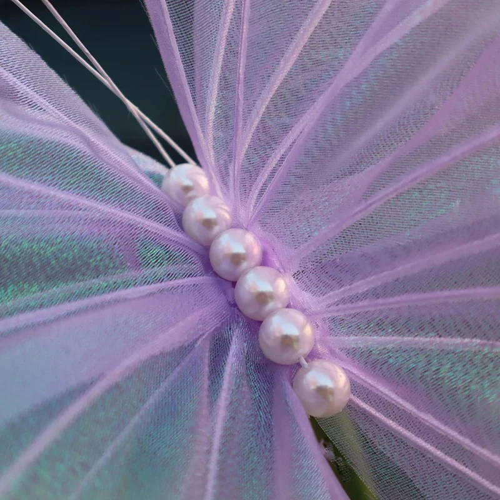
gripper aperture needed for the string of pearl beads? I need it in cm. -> 0.8
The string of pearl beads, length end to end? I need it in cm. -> 4.2
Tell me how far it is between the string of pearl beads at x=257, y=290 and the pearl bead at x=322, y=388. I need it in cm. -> 1.6
